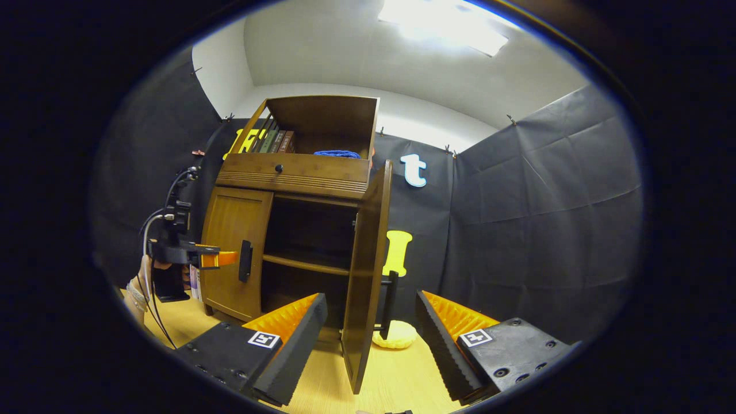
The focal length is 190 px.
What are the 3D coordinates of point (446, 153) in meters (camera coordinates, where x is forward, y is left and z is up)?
(1.343, -0.630, 0.531)

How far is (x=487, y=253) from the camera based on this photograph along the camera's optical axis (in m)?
0.804

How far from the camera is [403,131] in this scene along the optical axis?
1454 millimetres

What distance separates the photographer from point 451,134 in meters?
1.624

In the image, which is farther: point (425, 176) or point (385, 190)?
point (425, 176)

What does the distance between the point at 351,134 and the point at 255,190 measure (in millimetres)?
668

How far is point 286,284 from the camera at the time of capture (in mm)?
750

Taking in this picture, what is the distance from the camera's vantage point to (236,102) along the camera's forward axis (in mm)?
1322

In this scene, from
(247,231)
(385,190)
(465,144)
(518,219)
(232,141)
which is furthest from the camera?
(465,144)

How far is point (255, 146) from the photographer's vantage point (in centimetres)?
86.4

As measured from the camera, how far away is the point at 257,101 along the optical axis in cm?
144.0

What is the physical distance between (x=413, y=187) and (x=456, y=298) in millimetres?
865

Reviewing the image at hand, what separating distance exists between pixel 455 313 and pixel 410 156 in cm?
128.8

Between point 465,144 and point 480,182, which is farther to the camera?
point 465,144

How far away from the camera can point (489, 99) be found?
1.511 metres

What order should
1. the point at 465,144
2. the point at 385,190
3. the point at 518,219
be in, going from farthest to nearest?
the point at 465,144
the point at 518,219
the point at 385,190

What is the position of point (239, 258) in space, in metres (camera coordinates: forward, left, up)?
(0.464, 0.411, -0.169)

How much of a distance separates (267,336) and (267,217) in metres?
0.512

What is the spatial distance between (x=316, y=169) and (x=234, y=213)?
0.327 meters

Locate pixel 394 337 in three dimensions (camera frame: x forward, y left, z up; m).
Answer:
(0.551, -0.096, -0.549)

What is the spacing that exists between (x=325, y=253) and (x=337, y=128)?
74.8 cm

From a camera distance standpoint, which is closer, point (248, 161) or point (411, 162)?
point (248, 161)

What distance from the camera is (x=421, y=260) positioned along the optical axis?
1125mm
